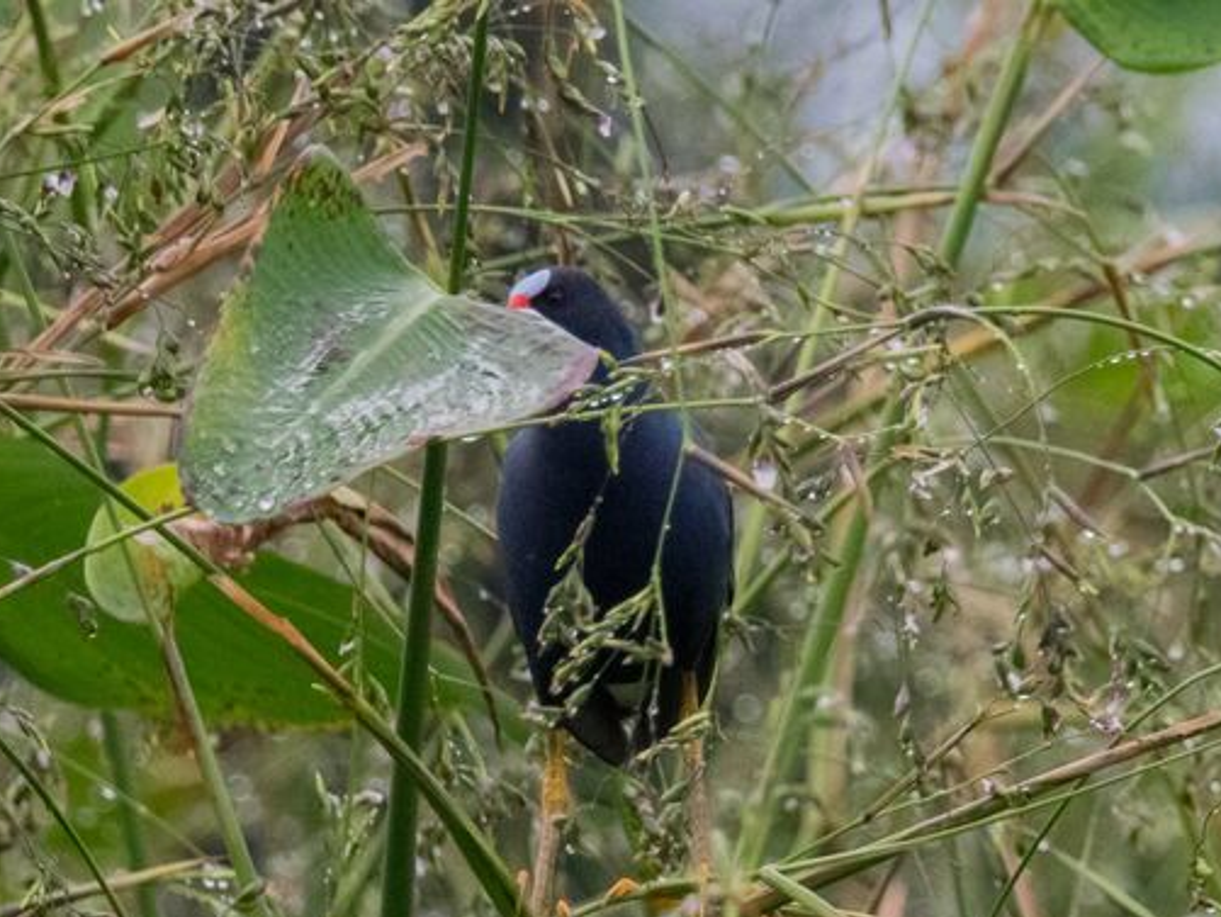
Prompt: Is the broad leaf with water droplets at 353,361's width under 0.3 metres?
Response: yes

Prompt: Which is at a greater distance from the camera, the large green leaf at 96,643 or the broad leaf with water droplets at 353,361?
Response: the large green leaf

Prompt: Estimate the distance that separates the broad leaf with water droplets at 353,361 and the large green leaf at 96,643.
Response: 0.59 metres

